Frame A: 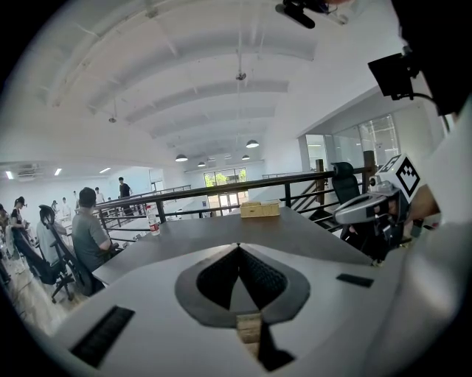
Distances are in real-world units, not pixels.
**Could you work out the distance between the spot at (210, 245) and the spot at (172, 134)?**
5.50 m

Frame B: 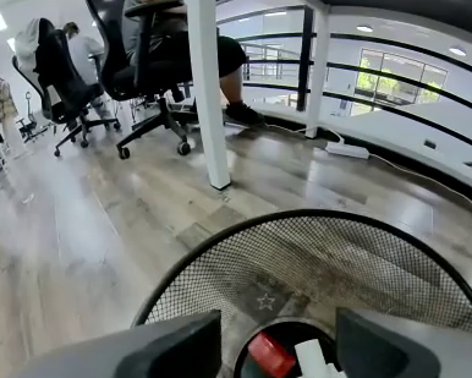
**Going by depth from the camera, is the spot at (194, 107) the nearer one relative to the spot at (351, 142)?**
no

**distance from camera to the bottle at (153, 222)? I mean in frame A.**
0.69 m

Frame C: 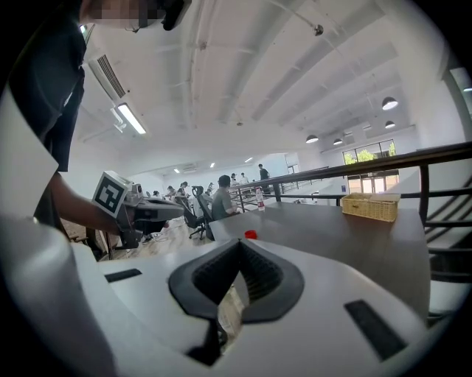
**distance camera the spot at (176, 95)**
2.20 m

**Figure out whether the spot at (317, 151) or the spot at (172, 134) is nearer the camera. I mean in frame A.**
the spot at (317, 151)

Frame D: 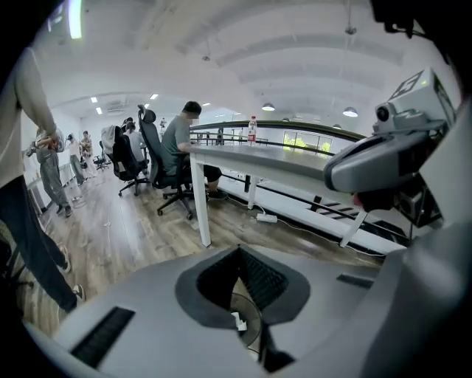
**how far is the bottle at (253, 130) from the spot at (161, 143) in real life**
0.91 m

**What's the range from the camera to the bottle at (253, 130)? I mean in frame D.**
0.79 m

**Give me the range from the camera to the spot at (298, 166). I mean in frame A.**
3.77 m

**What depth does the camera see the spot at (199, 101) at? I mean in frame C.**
2.68 m

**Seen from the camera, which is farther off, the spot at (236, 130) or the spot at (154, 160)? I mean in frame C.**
the spot at (236, 130)

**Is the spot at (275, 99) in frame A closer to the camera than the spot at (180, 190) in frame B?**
no

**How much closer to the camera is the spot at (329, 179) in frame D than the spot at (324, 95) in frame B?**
1.00 m

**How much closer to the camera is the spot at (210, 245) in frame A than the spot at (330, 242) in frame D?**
0.34 m

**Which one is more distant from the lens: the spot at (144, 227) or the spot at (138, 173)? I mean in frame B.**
the spot at (138, 173)

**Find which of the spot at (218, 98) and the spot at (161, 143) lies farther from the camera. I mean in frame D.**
the spot at (218, 98)

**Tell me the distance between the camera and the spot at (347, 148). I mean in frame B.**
0.89 m

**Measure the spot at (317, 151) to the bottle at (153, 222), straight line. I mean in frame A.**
5.22 m

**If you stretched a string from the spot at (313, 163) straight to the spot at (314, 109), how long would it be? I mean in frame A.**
2.19 m

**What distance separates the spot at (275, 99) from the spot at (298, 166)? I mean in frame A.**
2.67 m

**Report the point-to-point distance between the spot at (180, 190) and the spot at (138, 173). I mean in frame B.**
0.32 m

